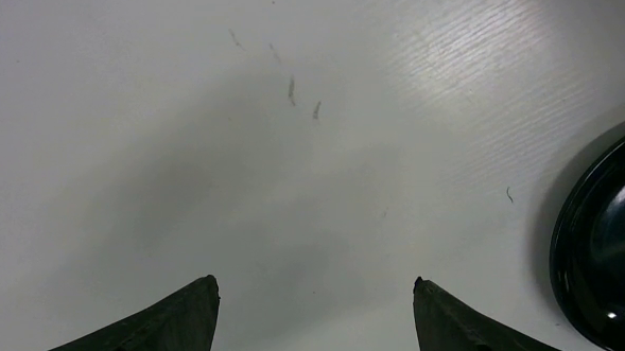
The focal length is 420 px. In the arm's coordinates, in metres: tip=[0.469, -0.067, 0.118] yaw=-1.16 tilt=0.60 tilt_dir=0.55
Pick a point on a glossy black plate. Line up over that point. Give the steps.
Glossy black plate: at (609, 255)
Going straight down, the gripper lands at: (338, 220)
Offset right in the image ≈ 0.159 m
Offset up in the image ≈ -0.019 m
Image right, in the arm's axes = (cos(yaw), sin(yaw)) = (cos(-1.16), sin(-1.16)) = (0.399, -0.917)
Image up, in the arm's axes = (-sin(yaw), cos(yaw)) = (0.917, 0.399)
Move = offset right × image right + offset up × image up = 0.159 × (0.399, -0.917) + (-0.019) × (0.917, 0.399) = (0.046, -0.153) m
New position = tip + move = (0.469, -0.067) + (0.046, -0.153) = (0.515, -0.220) m
Length of the move = √(0.046² + (-0.153)²) = 0.160 m
Lined up already (within 0.02 m)? 0.160 ≥ 0.02, so no
